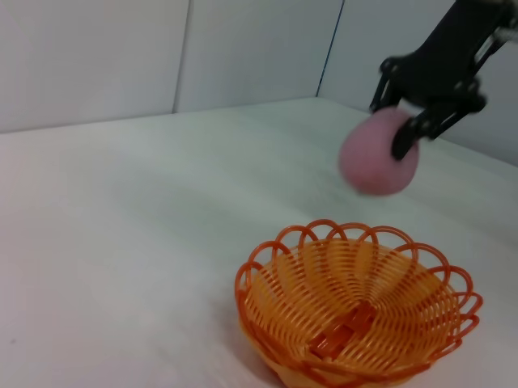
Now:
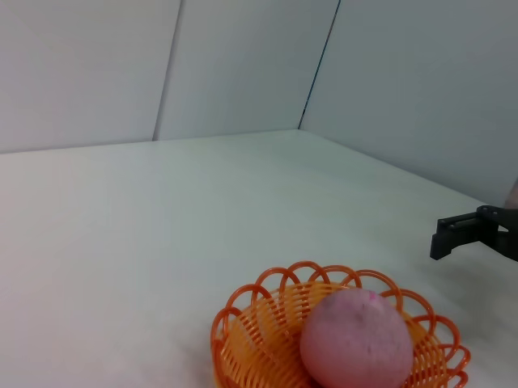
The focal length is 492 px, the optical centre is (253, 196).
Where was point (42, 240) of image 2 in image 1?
[74, 208]
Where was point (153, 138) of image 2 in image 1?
[172, 110]
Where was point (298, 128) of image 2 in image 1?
[316, 95]
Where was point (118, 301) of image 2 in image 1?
[148, 262]
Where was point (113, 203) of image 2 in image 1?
[138, 173]
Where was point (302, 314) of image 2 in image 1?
[321, 269]
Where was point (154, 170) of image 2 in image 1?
[175, 142]
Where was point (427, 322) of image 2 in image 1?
[442, 272]
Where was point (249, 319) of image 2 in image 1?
[270, 273]
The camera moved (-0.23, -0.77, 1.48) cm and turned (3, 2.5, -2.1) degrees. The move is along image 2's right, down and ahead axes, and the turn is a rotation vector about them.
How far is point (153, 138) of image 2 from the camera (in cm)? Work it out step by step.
Match in image 1: (172, 110)
Lens distortion: small
With the camera's turn undone = (172, 110) rotated by (-3, -2.5, 2.1) degrees = (153, 132)
Disparity in y = 132 - 138 = -6 px, too small to triangulate
Depth by eye ~ 62.4 cm
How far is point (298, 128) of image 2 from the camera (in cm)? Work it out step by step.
Match in image 1: (316, 95)
Lens distortion: small
With the camera's turn undone = (316, 95) rotated by (-3, -2.5, 2.1) degrees = (297, 124)
Disparity in y = 124 - 128 = -4 px, too small to triangulate
Depth by eye ~ 91.0 cm
